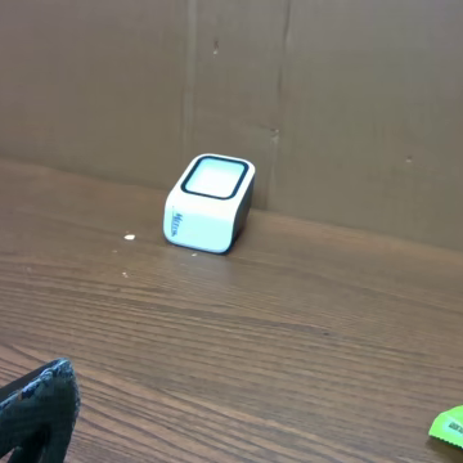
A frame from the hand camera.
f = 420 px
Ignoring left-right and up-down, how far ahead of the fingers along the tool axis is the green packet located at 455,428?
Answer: 137 mm.
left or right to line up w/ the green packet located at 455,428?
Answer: Right.
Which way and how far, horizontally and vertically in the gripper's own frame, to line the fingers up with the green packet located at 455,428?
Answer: 126 mm to the right, then 178 mm down.
